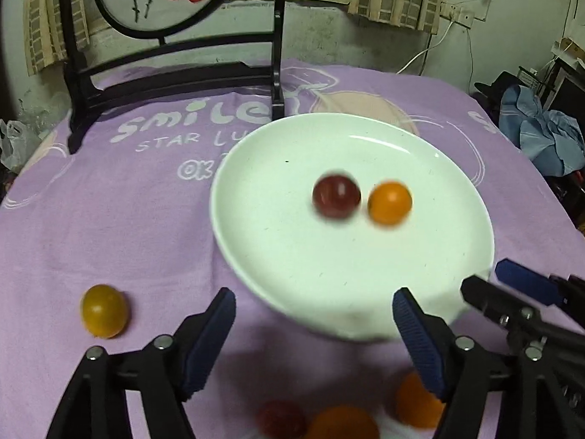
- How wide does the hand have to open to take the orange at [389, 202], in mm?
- It's about 39mm across.
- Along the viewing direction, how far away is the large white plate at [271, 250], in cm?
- The large white plate at [271, 250] sits about 19.7cm away.
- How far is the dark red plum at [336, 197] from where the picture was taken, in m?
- About 0.204m.
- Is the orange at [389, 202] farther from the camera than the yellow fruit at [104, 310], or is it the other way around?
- The orange is further.
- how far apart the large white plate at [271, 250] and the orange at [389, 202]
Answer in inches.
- The distance is about 4.1in.
